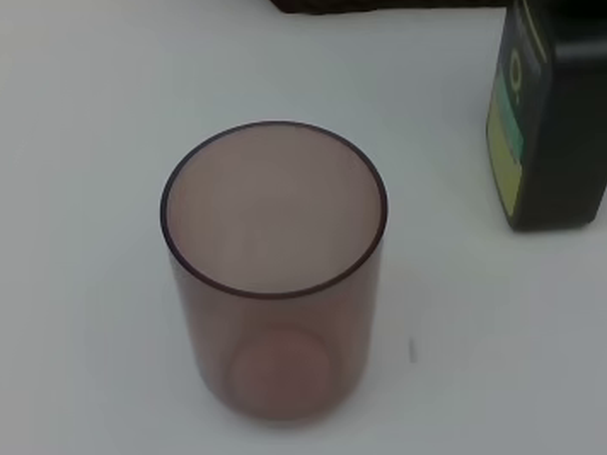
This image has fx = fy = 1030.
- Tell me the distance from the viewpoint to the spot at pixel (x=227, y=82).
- ~19.5 in.
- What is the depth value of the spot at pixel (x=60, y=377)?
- ~15.5 in.
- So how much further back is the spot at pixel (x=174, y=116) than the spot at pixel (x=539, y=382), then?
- ~3.0 in.
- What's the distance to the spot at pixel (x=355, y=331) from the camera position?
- ~14.0 in.
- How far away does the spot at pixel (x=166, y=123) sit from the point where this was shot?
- ~18.7 in.
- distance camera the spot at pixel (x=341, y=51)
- ~20.1 in.
